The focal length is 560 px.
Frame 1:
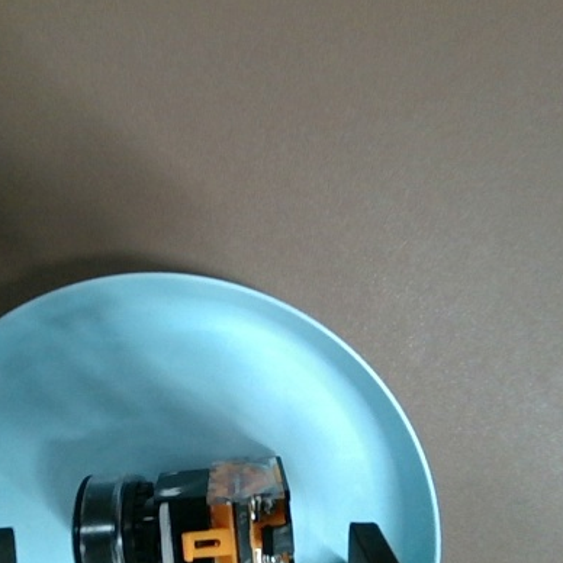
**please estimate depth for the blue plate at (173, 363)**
19.2 cm.

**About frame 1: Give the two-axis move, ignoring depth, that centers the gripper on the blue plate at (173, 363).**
Left: 0.6 cm, up: 4.7 cm.

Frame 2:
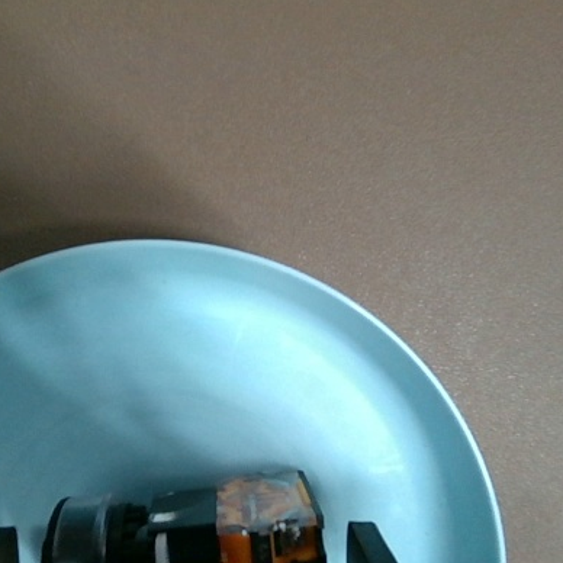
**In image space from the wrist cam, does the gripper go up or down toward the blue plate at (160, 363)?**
Up.

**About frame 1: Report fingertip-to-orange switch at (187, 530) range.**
0.5 cm.

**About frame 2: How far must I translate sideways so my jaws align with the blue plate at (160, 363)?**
Left: 0.6 cm.

